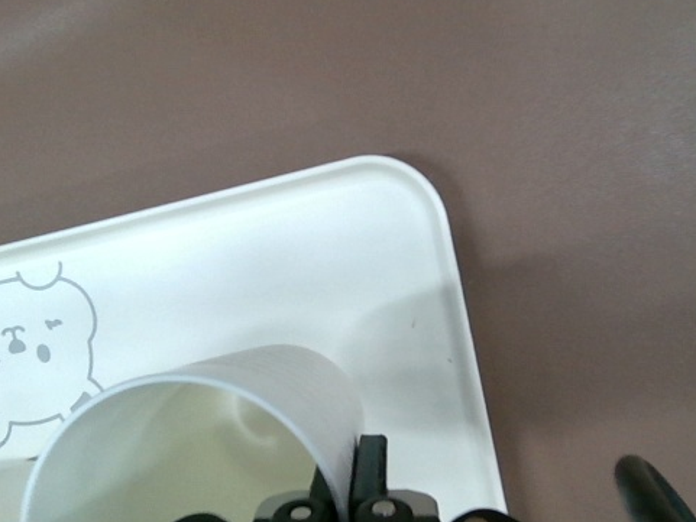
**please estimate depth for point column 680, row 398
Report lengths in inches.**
8.7 inches

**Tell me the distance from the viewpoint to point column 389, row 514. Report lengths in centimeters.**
11.5 centimeters

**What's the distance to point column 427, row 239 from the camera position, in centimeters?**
24.0 centimeters

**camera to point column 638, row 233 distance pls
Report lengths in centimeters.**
22.0 centimeters

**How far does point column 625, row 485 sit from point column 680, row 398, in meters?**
0.101 meters

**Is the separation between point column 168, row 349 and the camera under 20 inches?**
Yes

